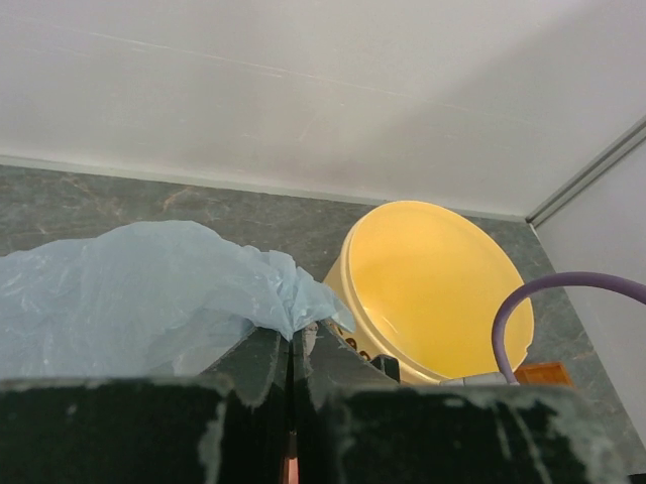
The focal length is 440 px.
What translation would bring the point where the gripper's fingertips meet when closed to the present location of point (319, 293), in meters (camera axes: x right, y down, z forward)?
(0.009, -0.004, -0.018)

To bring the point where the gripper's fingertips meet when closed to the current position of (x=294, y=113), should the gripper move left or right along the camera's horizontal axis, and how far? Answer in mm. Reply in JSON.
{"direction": "left", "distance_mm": 38}

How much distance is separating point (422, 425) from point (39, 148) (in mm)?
811

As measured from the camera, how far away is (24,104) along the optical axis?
2.010 ft

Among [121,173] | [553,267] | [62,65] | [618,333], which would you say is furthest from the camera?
[553,267]

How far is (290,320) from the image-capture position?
0.361ft

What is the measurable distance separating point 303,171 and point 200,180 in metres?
0.191

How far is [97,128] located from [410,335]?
592mm

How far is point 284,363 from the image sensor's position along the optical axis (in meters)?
0.087

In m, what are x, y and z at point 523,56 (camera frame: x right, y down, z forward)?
(0.313, -0.291, 0.700)

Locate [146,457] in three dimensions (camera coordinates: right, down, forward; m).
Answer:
(-0.012, 0.015, 0.029)

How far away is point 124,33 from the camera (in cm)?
55.8

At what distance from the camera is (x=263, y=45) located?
0.610m

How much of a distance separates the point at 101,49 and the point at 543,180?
0.882 meters

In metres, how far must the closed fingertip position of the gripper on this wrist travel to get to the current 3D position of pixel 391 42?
0.590

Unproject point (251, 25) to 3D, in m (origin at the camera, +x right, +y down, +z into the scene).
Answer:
(-0.097, -0.292, 0.582)

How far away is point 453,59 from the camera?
2.237 feet

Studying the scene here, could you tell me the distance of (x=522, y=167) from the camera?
0.923 meters

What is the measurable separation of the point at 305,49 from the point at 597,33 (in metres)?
0.453

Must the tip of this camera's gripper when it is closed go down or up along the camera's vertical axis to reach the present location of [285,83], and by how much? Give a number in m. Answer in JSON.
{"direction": "up", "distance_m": 0.262}

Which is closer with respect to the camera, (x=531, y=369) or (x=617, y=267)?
(x=531, y=369)

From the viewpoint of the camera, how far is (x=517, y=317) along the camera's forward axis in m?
0.529

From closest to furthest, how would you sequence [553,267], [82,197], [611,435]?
[82,197]
[611,435]
[553,267]

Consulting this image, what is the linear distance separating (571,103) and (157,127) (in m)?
0.719

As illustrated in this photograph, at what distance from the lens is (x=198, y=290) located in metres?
0.142

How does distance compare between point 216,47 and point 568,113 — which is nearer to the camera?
point 216,47

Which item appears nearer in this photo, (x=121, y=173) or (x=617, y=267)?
(x=121, y=173)
